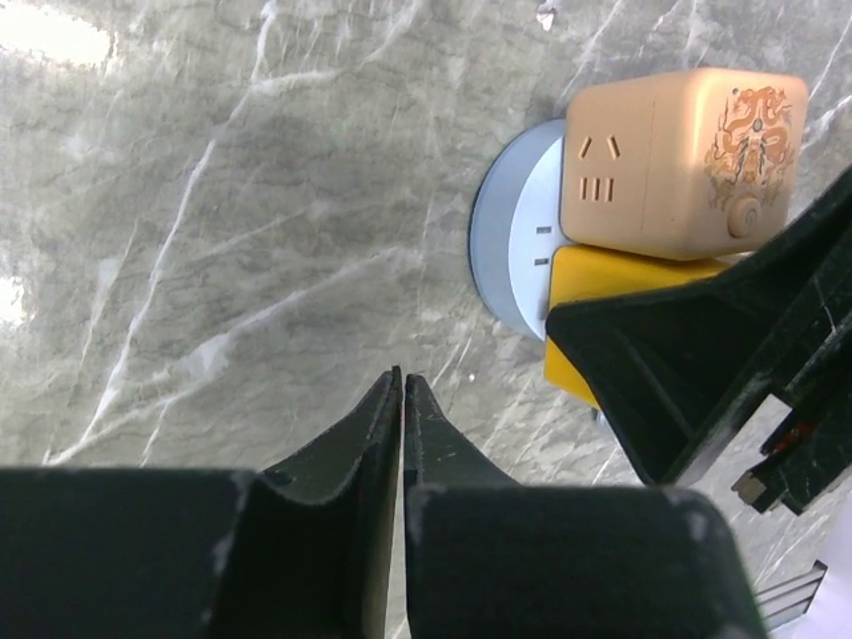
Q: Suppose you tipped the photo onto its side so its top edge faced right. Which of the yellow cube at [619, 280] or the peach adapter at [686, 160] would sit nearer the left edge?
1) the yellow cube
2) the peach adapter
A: 1) the yellow cube
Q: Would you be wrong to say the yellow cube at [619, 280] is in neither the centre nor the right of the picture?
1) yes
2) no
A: 1) yes
